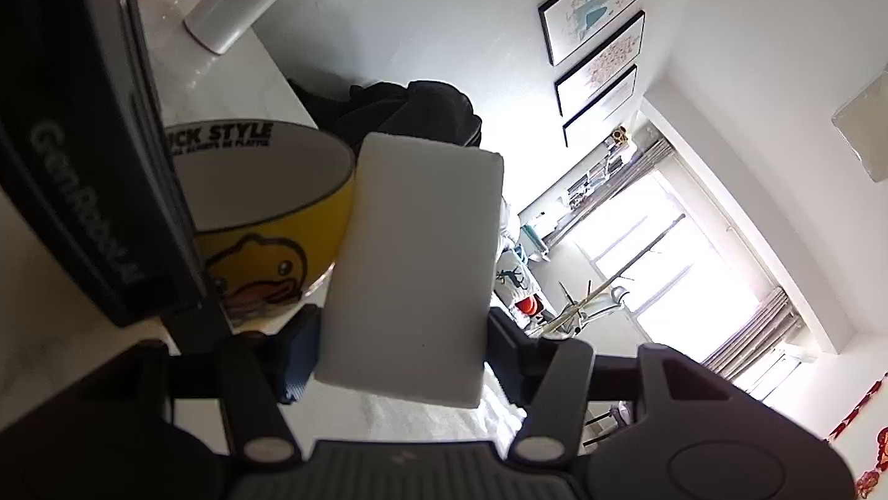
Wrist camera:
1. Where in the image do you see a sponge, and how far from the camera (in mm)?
<417, 259>, 145 millimeters
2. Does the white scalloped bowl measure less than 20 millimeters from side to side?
white scalloped bowl not found
